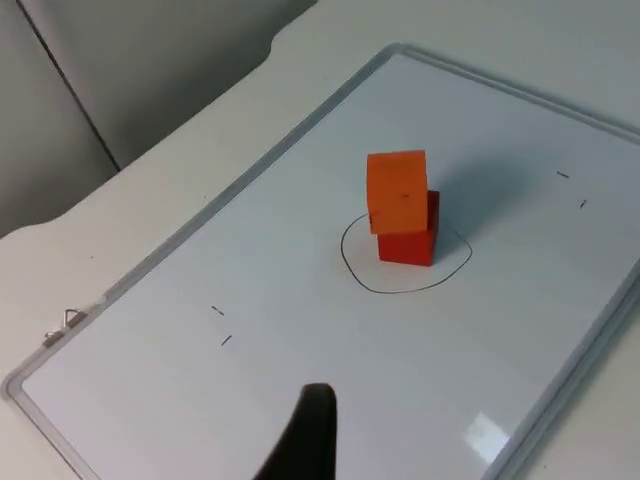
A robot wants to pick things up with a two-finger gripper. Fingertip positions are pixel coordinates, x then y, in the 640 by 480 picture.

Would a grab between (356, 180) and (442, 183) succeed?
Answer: Yes

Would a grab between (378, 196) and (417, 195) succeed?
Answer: No

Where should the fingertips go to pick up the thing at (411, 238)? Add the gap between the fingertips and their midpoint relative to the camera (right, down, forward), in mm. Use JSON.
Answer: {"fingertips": [[348, 198], [449, 193]], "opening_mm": 86, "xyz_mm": [65, -48, 528]}

